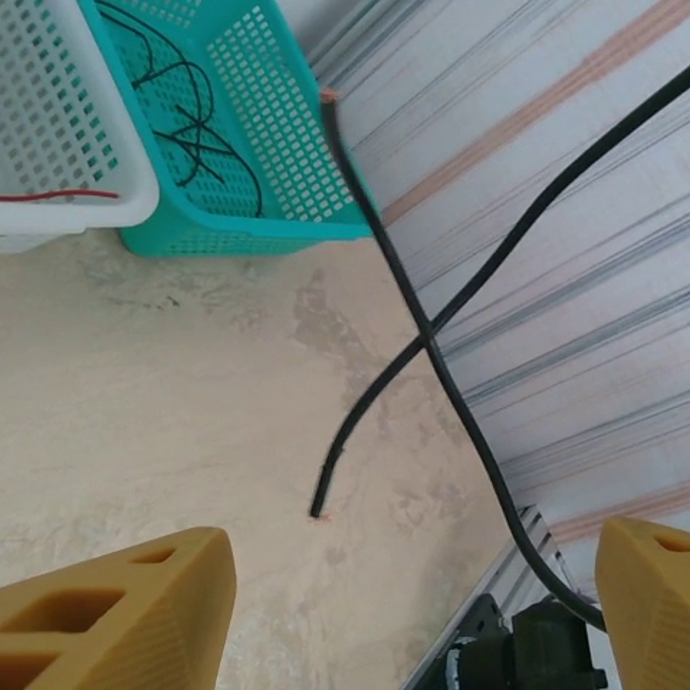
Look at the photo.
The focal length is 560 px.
(1) Give the two-axis move, ignoring depth, that centers the gripper on the white basket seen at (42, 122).
Solution: I'd say 0.249 metres left and 0.040 metres up.
(2) Is the white basket still farther away than 0.5 metres along the line the tool tip is pointing? True or false?
Solution: false
